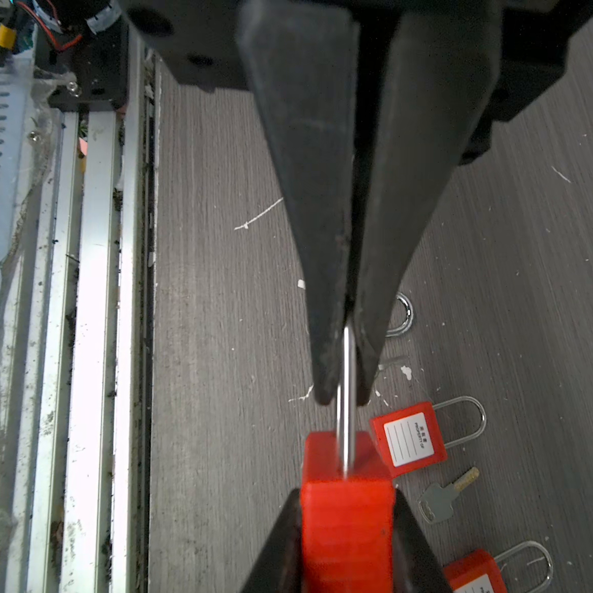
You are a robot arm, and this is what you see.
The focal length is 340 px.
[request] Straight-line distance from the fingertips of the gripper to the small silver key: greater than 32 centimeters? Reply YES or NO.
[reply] NO
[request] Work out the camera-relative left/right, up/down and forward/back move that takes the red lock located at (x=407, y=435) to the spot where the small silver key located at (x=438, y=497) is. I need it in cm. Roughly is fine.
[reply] Right 2 centimeters / down 5 centimeters / forward 1 centimeter
